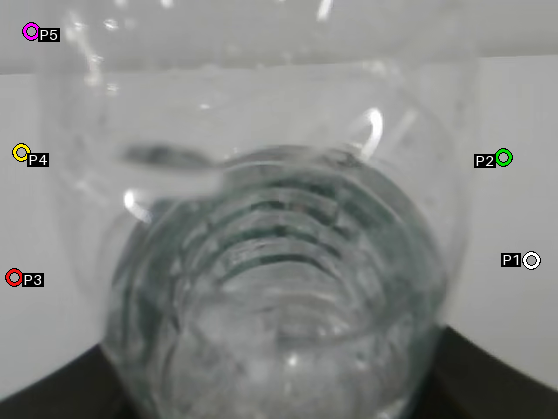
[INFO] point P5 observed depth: 0.385 m.
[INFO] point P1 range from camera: 0.174 m.
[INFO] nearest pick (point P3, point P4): Point P3.
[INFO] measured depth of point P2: 0.231 m.
